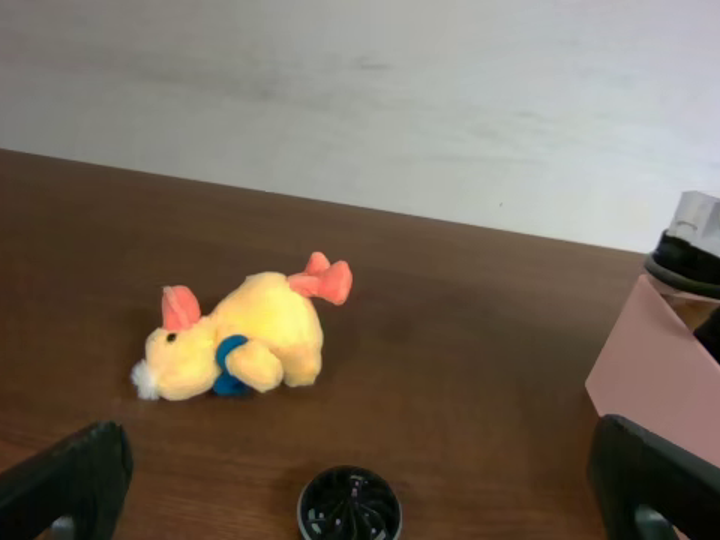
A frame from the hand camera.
Rotate this image 180 degrees: would the yellow plush toy then appear higher than the black disc? -> no
Pushing the black disc in a straight line until it touches the yellow plush toy: which way does the black disc travel in the camera's view, right or left? -> left
Seen from the camera, which direction should I sweep my arm to get from the yellow plush toy over to the black disc: right or left? -> right
